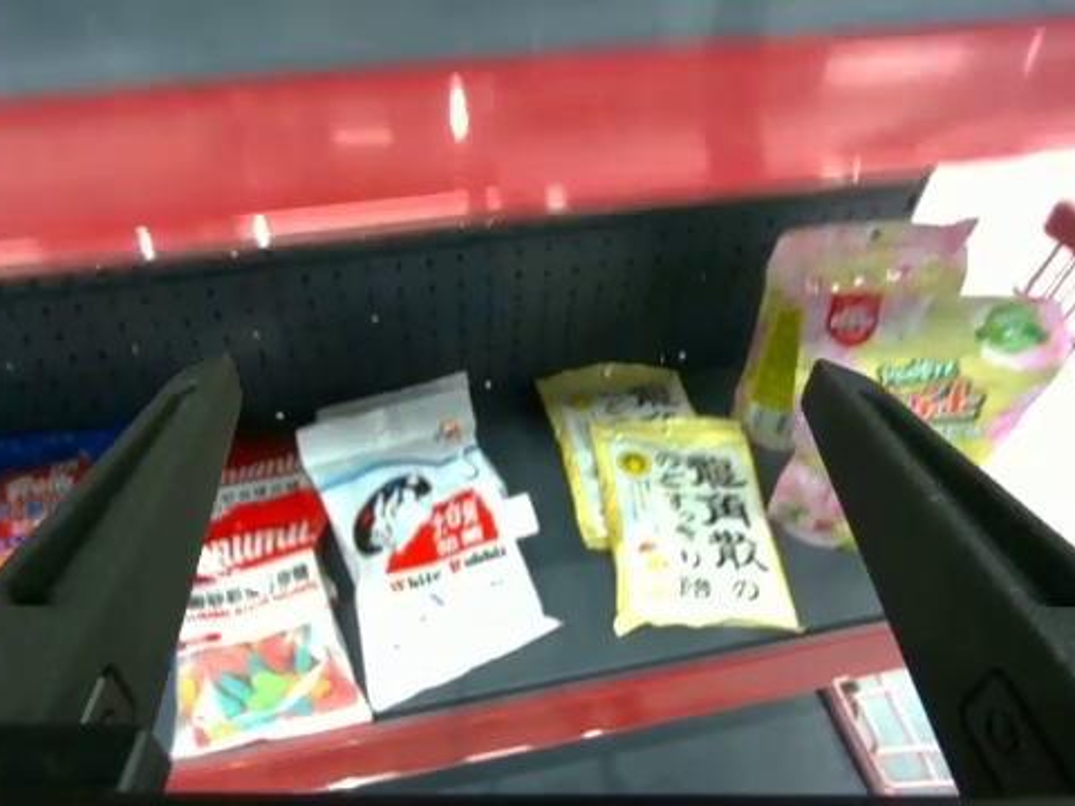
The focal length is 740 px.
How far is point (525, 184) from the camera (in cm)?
20.5
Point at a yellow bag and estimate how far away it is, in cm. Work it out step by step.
Location: (693, 547)
Opposite edges: (613, 536), (764, 519)
Apparent size = sqrt((764 - 613)^2 + (536 - 519)^2) = 152 px
Physical size ≈ 12.3 cm
Depth = focal length * physical size / apparent size = 740 * 12.3 / 152 = 59.9 cm
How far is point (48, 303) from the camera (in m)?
0.56
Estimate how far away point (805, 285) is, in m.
0.54
